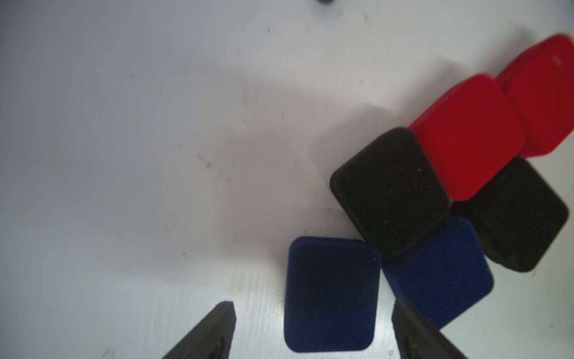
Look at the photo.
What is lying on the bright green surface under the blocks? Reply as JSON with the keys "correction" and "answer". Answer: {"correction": "The surface is whitish or pale grey, not bright green.", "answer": "Red, black and blue blocks with rounded corners are lying on it."}
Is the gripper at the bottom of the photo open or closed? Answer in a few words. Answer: It is open.
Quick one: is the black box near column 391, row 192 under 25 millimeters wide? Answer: no
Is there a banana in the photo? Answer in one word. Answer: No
